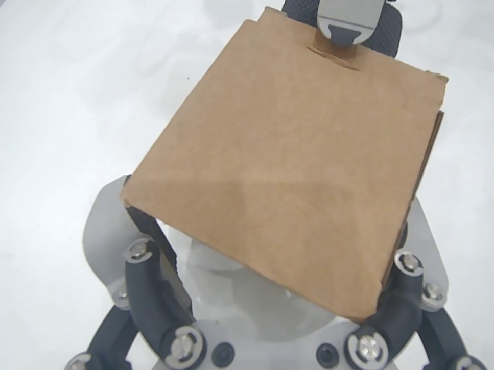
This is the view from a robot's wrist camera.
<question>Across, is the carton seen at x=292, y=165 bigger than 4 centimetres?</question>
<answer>yes</answer>
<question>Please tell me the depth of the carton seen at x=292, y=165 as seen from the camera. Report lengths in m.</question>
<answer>approx. 0.076 metres</answer>
